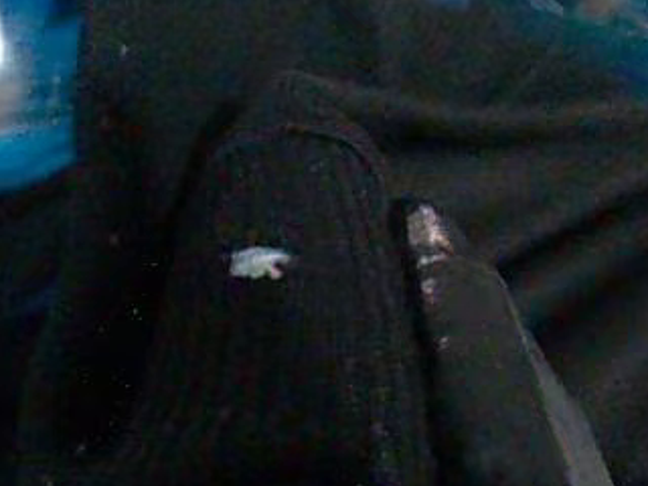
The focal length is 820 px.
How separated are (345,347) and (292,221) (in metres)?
0.012

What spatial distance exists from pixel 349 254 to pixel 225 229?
1.0cm

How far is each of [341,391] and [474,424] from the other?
0.033ft

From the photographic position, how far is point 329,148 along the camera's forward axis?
74 mm

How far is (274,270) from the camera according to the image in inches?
2.52

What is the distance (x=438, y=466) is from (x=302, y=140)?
31 millimetres

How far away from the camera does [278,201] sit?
0.225ft

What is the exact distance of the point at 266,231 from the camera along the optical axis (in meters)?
0.066

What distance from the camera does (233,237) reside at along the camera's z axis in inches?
2.63

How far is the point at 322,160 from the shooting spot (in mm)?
73

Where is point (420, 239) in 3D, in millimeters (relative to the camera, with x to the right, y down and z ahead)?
(8, 0, 71)

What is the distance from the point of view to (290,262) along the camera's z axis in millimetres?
64

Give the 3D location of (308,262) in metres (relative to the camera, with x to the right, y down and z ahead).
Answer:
(-0.001, 0.001, 0.064)

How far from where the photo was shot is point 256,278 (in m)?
0.064

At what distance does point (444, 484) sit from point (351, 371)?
0.43 inches

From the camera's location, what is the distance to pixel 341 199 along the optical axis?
7.0 cm

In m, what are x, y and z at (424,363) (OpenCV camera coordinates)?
(0.007, 0.009, 0.063)
